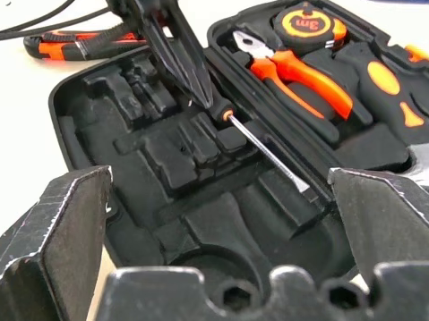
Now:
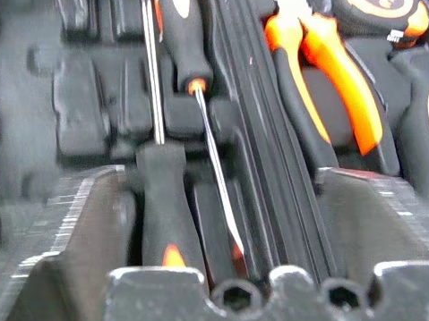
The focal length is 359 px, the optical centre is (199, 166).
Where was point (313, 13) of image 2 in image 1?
[274, 51]
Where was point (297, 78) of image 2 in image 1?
[286, 90]
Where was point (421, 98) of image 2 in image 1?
[364, 73]
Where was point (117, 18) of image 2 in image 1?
[156, 101]
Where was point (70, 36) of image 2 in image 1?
[135, 123]
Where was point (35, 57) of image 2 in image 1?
[117, 145]
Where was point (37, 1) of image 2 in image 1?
[100, 112]
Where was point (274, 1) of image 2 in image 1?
[247, 53]
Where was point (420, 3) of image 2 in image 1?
[334, 18]
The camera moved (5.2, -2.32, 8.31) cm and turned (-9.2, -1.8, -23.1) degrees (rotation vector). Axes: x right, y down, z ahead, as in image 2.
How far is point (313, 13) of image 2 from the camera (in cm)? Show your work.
Same point in image 1: (274, 51)
Lens distortion: small
Corrected for the turn = (274, 51) rotated by (9.2, 1.8, 23.1) degrees = (344, 29)
Shift in x = 344 - 313 = 31 px
Pixels from centre = 344 - 199 = 145 px
Depth = (focal length × move right - pixels from centre × move ahead) / shift = (359 × 5.2 - 145 × 8.31) / 31 = (1866.8 - 1204.95) / 31 = 661.85 / 31 = 21.4 cm
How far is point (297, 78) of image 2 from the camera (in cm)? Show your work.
Same point in image 1: (286, 90)
Lens distortion: small
Corrected for the turn = (286, 90) rotated by (9.2, 1.8, 23.1) degrees = (337, 73)
Shift in x = 337 - 297 = 40 px
Pixels from centre = 337 - 199 = 138 px
Depth = (focal length × move right - pixels from centre × move ahead) / shift = (359 × 5.2 - 138 × 8.31) / 40 = (1866.8 - 1146.78) / 40 = 720.02 / 40 = 18.0 cm
